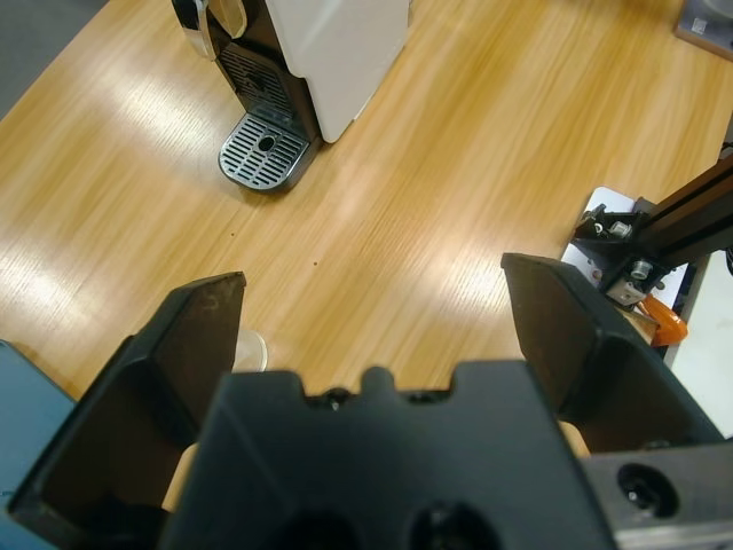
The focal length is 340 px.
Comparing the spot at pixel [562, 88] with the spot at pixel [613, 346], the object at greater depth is the spot at pixel [562, 88].
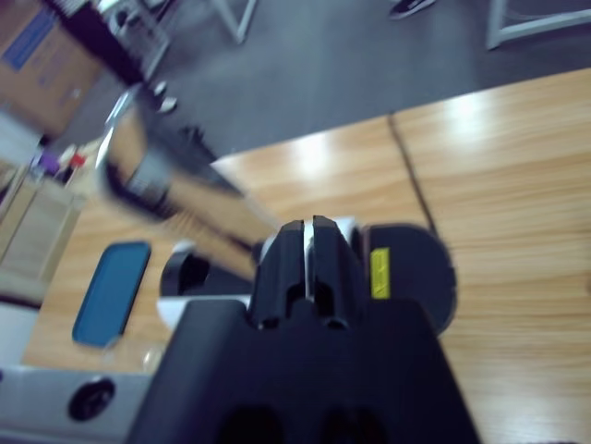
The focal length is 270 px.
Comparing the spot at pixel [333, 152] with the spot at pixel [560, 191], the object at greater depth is the spot at pixel [333, 152].
